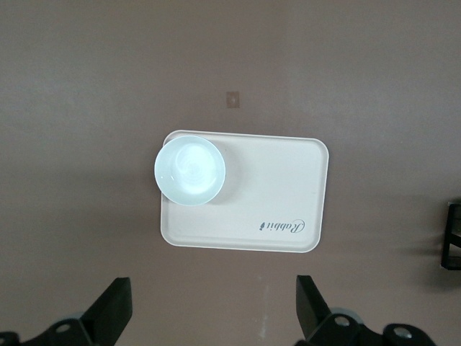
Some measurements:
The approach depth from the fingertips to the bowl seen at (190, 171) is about 348 mm.
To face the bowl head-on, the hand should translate 67 mm left and 41 mm up.
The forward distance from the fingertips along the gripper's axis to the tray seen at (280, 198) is 369 mm.
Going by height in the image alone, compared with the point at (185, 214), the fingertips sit lower.
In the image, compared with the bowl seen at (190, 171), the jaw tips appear lower.
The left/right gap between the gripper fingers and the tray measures 101 mm right.
